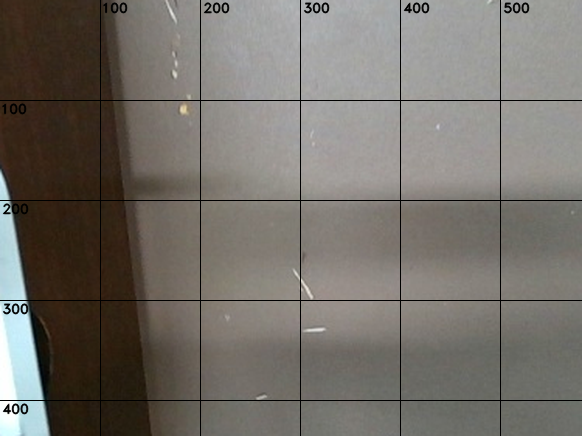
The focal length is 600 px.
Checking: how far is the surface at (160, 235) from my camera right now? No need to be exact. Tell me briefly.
Maybe 0.29 meters.

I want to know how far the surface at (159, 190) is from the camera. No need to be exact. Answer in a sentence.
It's about 0.29 meters away.

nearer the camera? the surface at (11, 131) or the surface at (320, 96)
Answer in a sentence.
The nearer one is the surface at (11, 131).

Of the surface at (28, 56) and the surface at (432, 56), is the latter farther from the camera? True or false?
True.

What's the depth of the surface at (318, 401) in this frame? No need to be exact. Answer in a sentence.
It's 0.30 meters away.

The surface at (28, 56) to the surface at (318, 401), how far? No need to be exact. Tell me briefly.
Just about 0.21 meters.

